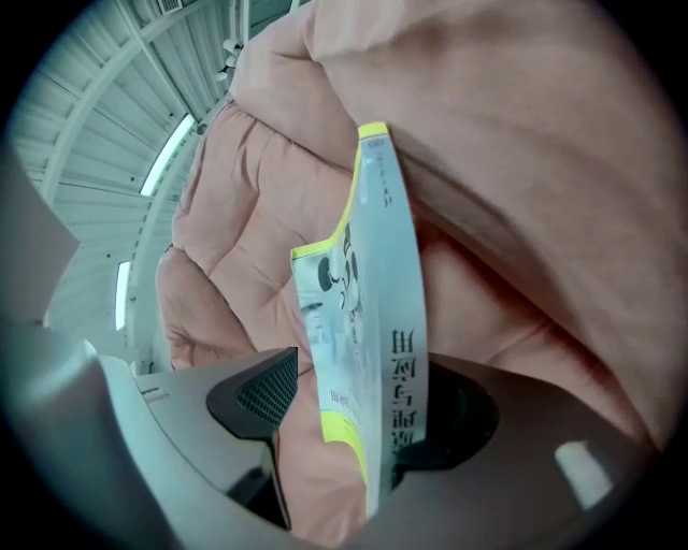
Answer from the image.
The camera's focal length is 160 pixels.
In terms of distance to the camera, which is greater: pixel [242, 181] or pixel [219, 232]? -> Pixel [219, 232] lies farther out.
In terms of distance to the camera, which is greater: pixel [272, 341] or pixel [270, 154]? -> Pixel [272, 341] lies farther out.
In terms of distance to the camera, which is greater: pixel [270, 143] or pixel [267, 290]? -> Pixel [267, 290] lies farther out.
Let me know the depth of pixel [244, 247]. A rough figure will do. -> Its depth is about 0.24 m.
